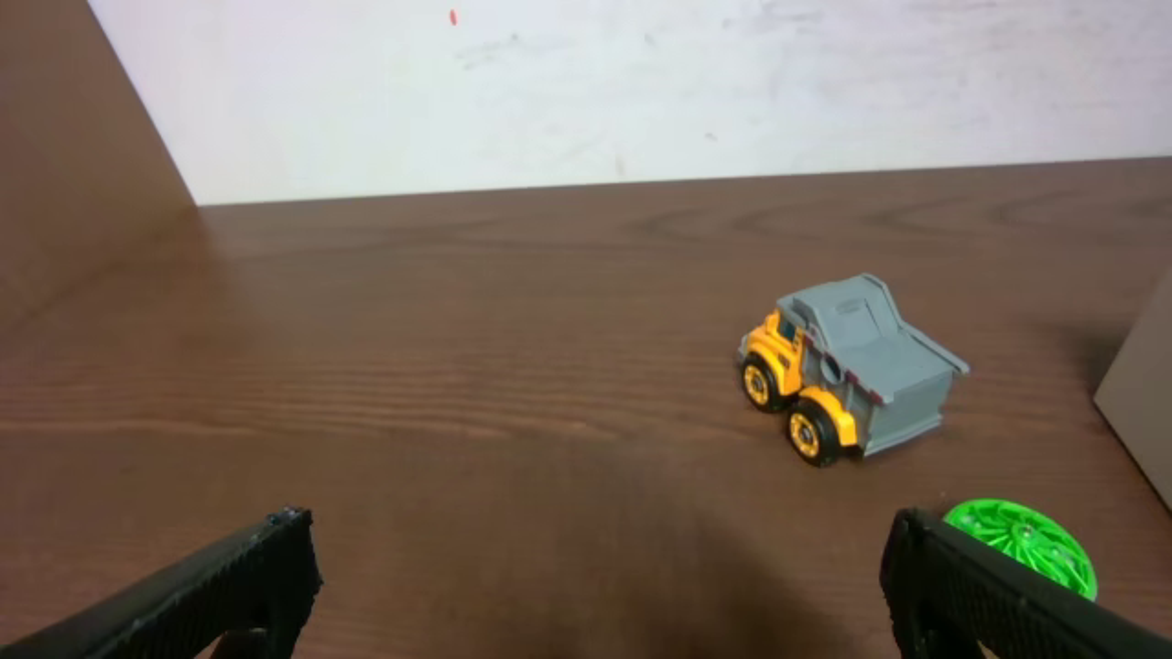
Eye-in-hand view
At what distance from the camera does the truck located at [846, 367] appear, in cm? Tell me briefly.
The truck located at [846, 367] is at a depth of 27cm.
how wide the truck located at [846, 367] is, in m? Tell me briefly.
The truck located at [846, 367] is roughly 0.09m across.
